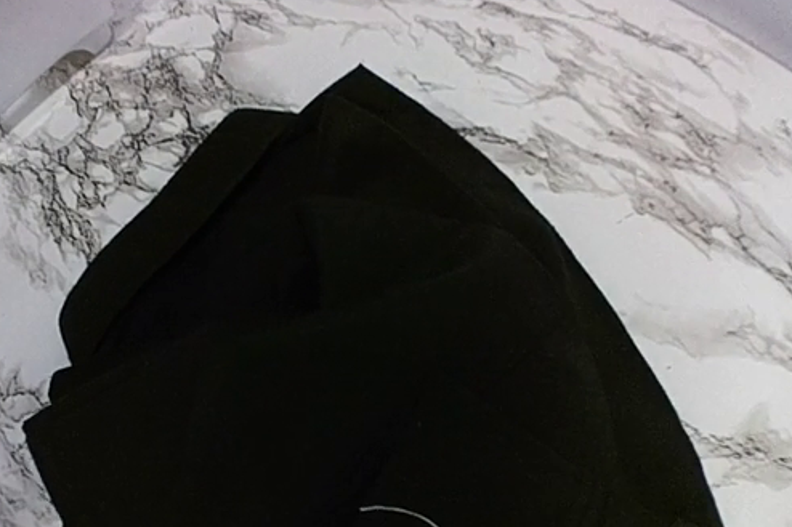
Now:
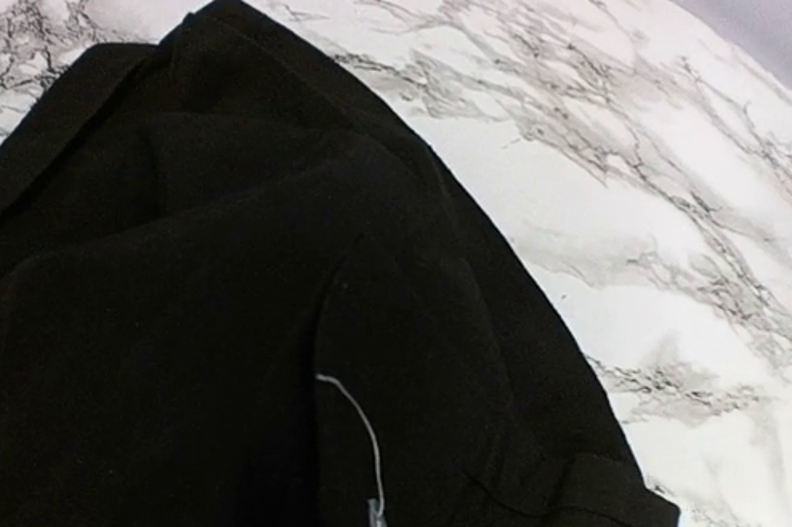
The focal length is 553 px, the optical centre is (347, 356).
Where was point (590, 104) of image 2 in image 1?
[697, 176]
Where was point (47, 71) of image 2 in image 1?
[187, 130]
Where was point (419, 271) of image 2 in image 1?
[549, 361]
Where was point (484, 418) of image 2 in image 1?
[597, 490]
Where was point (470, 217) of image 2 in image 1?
[589, 296]
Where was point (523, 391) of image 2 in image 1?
[629, 460]
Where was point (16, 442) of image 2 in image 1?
[202, 497]
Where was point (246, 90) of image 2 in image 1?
[392, 177]
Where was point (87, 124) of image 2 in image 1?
[234, 190]
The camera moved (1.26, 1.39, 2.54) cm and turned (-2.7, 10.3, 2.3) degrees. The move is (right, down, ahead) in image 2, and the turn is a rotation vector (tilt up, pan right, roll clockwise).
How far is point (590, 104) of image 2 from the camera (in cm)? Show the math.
Match in image 1: (697, 176)
Lens distortion: too large to triangulate
Depth ≈ 25.3 cm
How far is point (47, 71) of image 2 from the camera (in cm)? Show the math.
Match in image 1: (187, 130)
Lens distortion: too large to triangulate
Depth ≈ 23.7 cm
